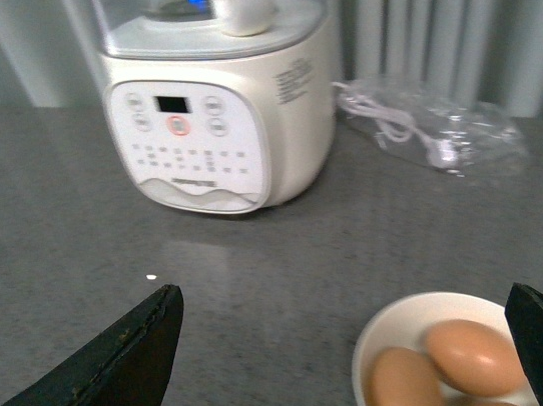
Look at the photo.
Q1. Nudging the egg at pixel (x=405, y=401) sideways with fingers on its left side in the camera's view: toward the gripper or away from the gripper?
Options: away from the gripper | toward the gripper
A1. away from the gripper

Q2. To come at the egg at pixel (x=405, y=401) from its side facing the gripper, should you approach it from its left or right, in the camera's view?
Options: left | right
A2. left

